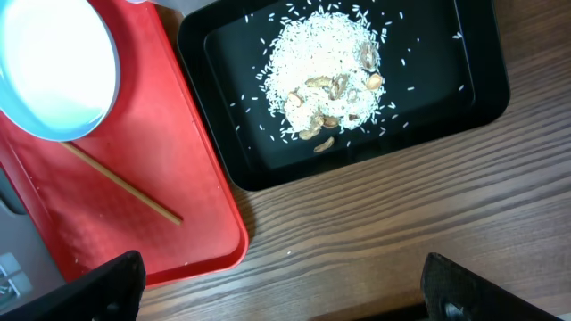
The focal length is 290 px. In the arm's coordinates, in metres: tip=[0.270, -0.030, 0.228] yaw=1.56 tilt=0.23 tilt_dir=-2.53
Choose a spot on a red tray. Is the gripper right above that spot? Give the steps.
Red tray: pixel (149, 144)
Spot straight below the gripper: (313, 141)
Gap right in the image ≈ -0.201 m
Gap up in the image ≈ -0.009 m
Image right, in the arm's axes = (cos(yaw), sin(yaw)) = (cos(1.56), sin(1.56)) = (0.011, 1.000)
Image up, in the arm's axes = (-sin(yaw), cos(yaw)) = (-1.000, 0.011)
Move = gap right · image right + gap up · image up = -0.201 · (0.011, 1.000) + (-0.009) · (-1.000, 0.011) = (0.007, -0.201) m
Goal = tip + move = (0.270, -0.030) + (0.007, -0.201) = (0.277, -0.231) m
Distance to move = √(0.007² + (-0.201)²) = 0.201 m
Lined up (within 0.02 m)? 0.201 ≥ 0.02, so no
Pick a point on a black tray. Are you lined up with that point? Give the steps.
Black tray: pixel (451, 62)
Spot straight below the gripper: (313, 141)
Gap right in the image ≈ 0.131 m
Gap up in the image ≈ 0.083 m
Image right, in the arm's axes = (cos(yaw), sin(yaw)) = (cos(1.56), sin(1.56)) = (0.011, 1.000)
Image up, in the arm's axes = (-sin(yaw), cos(yaw)) = (-1.000, 0.011)
Move = gap right · image right + gap up · image up = 0.131 · (0.011, 1.000) + 0.083 · (-1.000, 0.011) = (-0.082, 0.132) m
Goal = tip + move = (0.270, -0.030) + (-0.082, 0.132) = (0.188, 0.102) m
Distance to move = √((-0.082)² + 0.132²) = 0.155 m
Lined up (within 0.02 m)? 0.155 ≥ 0.02, so no
